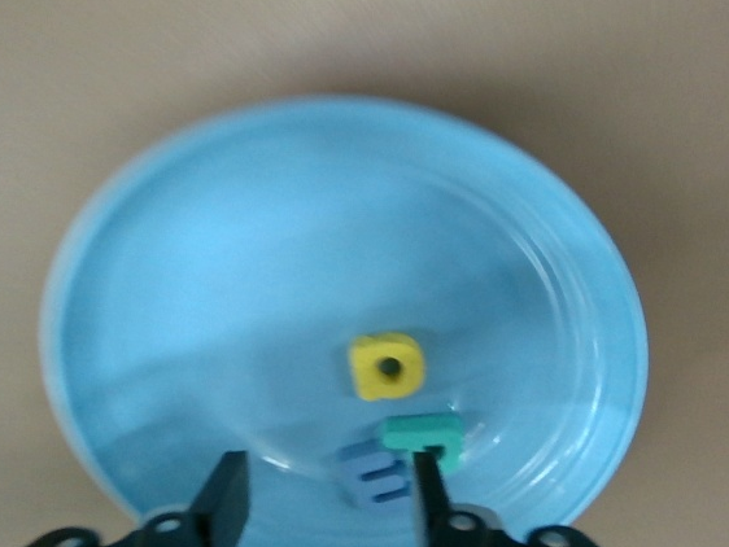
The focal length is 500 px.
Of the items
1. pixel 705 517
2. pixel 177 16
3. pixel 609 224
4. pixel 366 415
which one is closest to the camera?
pixel 177 16

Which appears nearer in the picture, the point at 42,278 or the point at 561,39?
the point at 561,39

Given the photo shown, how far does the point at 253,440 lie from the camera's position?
196mm

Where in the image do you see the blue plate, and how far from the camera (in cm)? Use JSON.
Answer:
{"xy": [200, 268], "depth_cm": 16.8}

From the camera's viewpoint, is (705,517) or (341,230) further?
(705,517)

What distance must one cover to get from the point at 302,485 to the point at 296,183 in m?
0.125

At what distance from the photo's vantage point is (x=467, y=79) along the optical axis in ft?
0.489

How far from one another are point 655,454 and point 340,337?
14.0cm

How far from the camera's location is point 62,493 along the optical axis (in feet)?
0.715

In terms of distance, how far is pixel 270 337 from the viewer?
0.179 m

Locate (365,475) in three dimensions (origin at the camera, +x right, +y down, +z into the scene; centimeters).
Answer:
(0.0, 8.2, 20.2)

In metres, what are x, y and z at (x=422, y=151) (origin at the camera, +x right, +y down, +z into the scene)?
(0.016, -0.035, 0.145)

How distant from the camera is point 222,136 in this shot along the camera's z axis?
0.461 feet

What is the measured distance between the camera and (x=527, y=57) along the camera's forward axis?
146mm

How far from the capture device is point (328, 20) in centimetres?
14.4

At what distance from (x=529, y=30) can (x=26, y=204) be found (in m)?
0.168

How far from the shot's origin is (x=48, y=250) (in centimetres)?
17.3

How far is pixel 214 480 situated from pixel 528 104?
142mm
